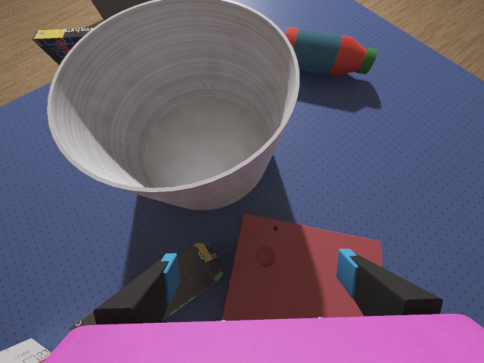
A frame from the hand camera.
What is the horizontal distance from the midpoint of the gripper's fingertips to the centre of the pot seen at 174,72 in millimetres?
150
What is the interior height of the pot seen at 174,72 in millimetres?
113
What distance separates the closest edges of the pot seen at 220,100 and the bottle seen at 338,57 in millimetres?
80
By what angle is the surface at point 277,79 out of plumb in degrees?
5
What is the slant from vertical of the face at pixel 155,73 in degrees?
5
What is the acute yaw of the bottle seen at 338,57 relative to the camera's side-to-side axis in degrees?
16
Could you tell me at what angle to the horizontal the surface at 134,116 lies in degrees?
85
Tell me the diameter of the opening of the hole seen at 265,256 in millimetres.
20
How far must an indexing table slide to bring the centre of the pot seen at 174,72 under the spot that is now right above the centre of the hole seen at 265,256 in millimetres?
154
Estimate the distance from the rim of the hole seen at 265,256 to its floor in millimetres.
4
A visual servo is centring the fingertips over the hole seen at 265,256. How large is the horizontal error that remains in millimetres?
12
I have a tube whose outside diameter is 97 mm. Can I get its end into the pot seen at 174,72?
yep
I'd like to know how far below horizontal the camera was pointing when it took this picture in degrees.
71
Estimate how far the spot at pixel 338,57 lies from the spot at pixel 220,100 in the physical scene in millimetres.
170
